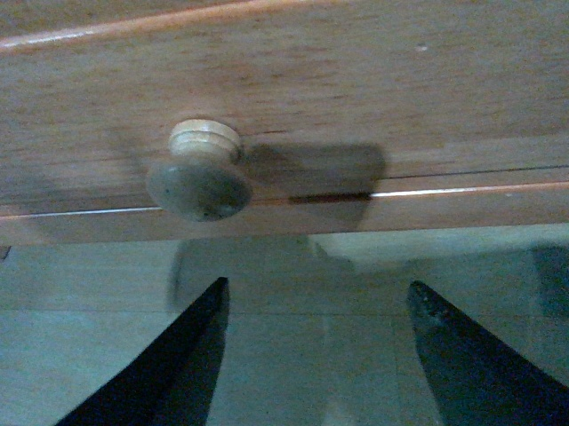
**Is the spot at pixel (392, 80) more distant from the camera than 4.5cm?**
Yes.

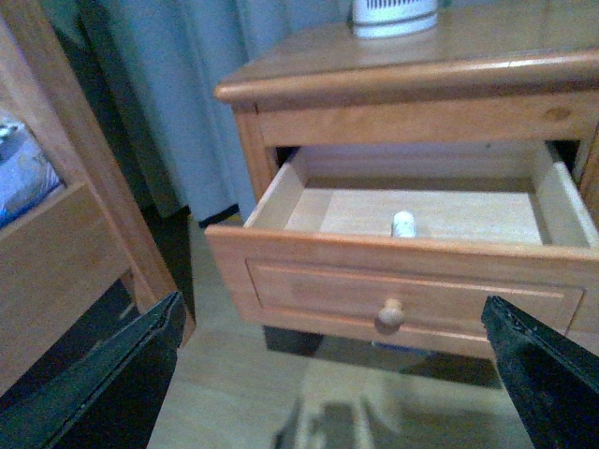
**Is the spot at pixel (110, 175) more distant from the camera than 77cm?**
No.

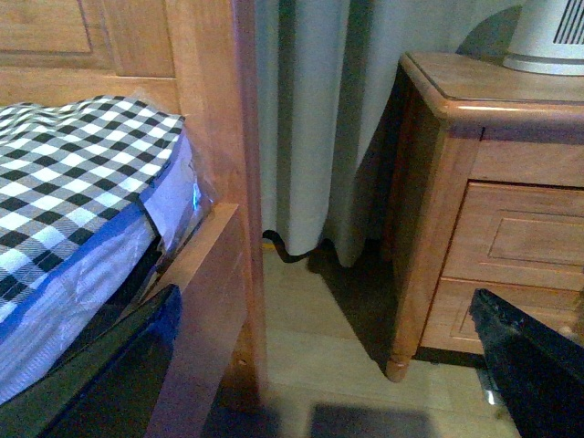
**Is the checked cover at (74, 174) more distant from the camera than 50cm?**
No.

